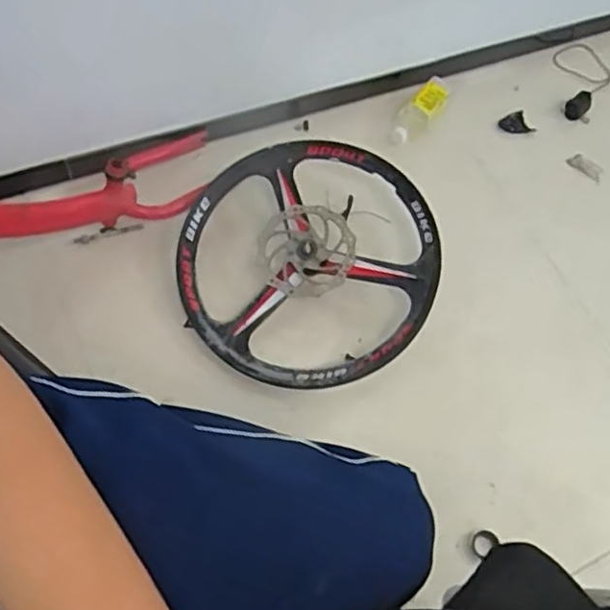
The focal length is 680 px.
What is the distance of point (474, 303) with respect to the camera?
3.979 ft

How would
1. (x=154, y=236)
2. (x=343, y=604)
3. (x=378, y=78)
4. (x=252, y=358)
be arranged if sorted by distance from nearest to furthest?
(x=343, y=604) → (x=252, y=358) → (x=154, y=236) → (x=378, y=78)

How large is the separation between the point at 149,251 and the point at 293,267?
25.3 centimetres

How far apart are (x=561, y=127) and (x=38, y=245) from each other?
104.4 cm

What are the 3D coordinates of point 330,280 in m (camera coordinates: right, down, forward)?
(0.040, -0.037, 1.045)

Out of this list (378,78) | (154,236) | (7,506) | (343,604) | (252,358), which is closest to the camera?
(7,506)

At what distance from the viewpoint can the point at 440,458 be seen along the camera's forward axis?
105.2 cm

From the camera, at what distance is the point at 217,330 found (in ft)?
3.48

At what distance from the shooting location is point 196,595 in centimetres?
44.7

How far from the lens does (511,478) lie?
102.2 cm

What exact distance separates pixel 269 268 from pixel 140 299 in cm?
21.9

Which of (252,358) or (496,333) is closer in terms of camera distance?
(252,358)

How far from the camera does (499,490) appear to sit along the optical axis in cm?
101.3

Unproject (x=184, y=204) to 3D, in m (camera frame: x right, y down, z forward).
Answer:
(-0.197, -0.166, 1.135)

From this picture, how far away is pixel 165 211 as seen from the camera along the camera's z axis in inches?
44.62

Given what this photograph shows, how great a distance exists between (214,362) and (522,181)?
0.71 metres

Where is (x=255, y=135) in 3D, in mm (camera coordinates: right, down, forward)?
(-93, -317, 1292)

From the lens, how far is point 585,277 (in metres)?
1.25

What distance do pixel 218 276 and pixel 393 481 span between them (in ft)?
2.29

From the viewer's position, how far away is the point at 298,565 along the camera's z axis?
1.480 ft

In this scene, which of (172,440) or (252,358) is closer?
(172,440)

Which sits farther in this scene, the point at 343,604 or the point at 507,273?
the point at 507,273

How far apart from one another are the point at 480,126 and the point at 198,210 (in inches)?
24.81
